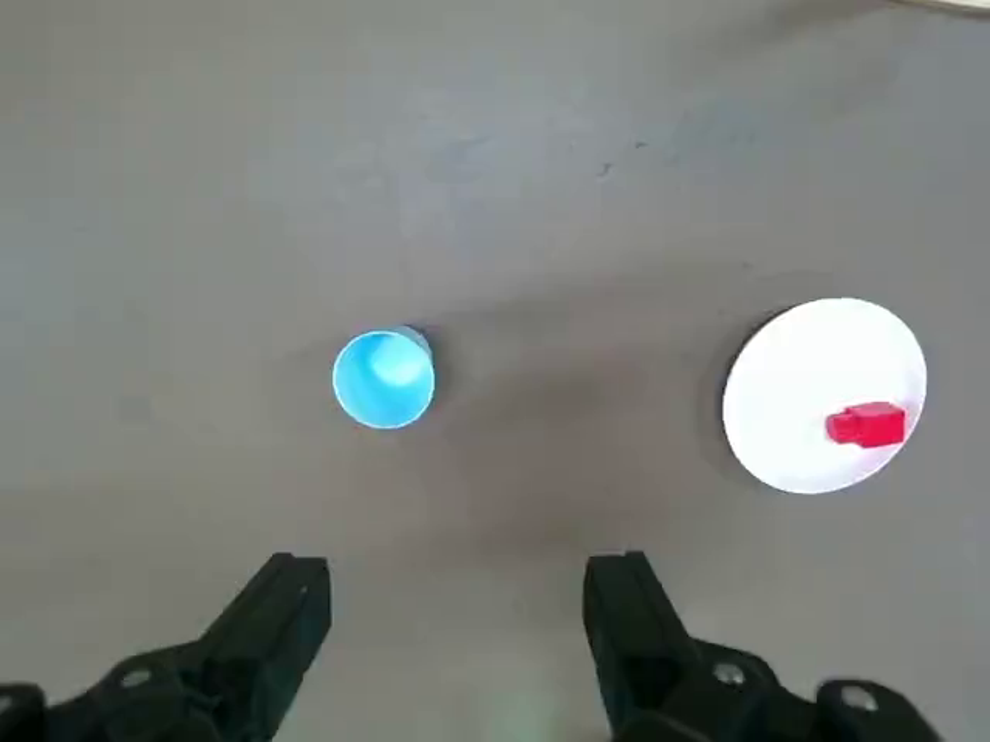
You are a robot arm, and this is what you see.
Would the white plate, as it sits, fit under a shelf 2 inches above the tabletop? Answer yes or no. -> yes
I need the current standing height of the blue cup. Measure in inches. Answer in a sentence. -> I'd say 1.9 inches.
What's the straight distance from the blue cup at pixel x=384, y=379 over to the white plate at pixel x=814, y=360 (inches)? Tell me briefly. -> 15.0 inches or so.
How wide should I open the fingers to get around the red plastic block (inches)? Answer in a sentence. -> It's about 1.5 inches across.
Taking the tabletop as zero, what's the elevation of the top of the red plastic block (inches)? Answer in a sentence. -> Its top is 1.4 inches up.
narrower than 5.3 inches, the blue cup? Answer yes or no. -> yes
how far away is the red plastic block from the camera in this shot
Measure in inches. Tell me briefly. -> 20.6 inches, roughly.
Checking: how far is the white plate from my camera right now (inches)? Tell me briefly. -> 20.9 inches or so.
